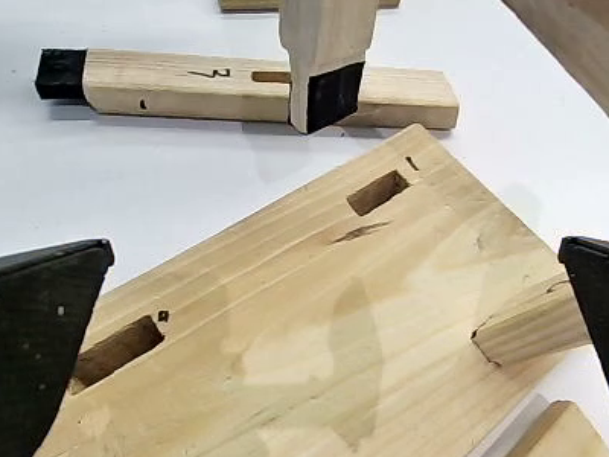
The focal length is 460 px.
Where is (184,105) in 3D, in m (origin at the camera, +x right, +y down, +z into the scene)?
(-0.069, -0.071, 0.272)

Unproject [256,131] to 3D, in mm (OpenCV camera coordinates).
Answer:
(-29, -59, 281)

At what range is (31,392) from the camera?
78 mm

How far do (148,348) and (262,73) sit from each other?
0.549 feet

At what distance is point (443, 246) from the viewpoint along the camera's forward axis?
22.1 cm

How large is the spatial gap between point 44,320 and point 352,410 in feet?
0.425

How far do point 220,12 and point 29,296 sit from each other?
0.307 metres

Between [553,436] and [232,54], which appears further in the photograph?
[232,54]

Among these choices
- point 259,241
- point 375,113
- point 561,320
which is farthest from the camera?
point 375,113

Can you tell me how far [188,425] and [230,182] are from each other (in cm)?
13.2

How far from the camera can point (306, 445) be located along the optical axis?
172mm

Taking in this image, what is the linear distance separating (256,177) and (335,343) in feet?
0.369

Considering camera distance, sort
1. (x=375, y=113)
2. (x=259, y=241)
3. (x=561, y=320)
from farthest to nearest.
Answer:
(x=375, y=113), (x=259, y=241), (x=561, y=320)

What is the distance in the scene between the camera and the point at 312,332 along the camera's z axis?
0.638 ft

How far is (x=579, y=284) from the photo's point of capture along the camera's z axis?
0.091m

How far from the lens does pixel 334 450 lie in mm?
172

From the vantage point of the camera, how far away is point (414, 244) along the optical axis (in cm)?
22.1

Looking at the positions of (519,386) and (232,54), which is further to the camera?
(232,54)

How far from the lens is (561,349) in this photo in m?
0.168

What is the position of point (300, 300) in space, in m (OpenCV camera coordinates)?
(-0.001, 0.032, 0.202)

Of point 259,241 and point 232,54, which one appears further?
point 232,54

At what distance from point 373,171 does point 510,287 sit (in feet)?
0.290

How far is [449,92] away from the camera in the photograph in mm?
287
